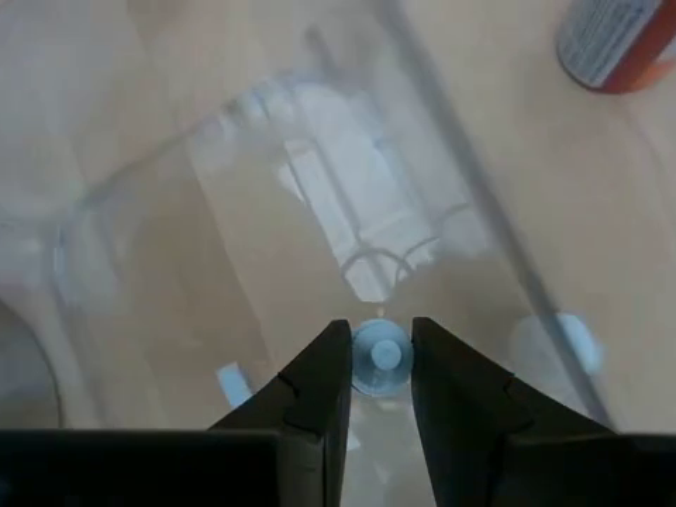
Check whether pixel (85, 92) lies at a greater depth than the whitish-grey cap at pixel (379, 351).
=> Yes.
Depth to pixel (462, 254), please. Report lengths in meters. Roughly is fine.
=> Close to 0.15 m.
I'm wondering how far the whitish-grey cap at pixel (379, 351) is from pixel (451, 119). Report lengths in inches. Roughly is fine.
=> Around 4 in.
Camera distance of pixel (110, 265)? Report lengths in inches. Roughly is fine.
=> 7 in from the camera.
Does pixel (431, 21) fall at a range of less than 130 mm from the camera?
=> No.
